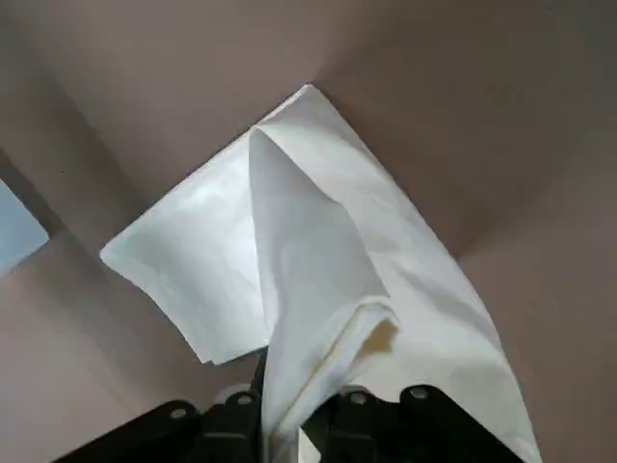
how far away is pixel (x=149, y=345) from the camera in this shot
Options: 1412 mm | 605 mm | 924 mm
605 mm
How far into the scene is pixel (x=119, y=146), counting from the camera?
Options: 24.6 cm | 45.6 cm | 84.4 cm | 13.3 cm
45.6 cm
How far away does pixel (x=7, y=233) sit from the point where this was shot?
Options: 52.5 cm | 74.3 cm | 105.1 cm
52.5 cm
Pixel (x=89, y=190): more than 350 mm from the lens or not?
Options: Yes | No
Yes
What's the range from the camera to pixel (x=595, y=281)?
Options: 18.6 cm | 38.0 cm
38.0 cm
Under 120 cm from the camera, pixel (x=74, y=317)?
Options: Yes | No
Yes
